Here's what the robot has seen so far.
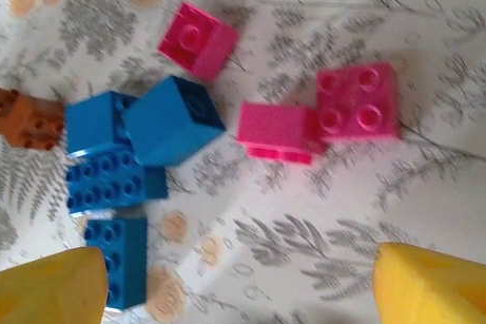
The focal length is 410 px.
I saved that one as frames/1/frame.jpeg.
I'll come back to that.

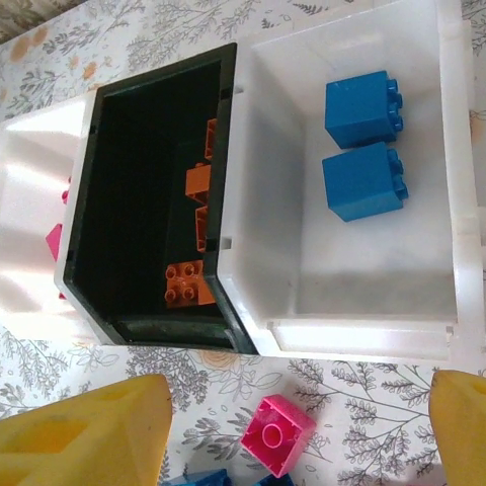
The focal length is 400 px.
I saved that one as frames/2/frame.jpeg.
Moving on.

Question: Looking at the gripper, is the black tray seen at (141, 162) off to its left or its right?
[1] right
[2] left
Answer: 2

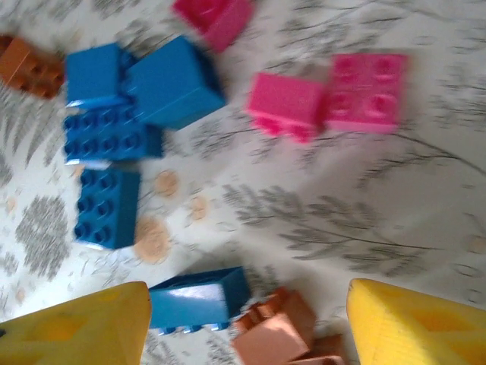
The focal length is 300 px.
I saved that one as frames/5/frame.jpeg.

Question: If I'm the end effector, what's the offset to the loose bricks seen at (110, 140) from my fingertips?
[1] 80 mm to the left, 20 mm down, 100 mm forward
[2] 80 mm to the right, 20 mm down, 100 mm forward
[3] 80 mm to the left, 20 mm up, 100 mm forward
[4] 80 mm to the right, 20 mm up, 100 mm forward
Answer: 3

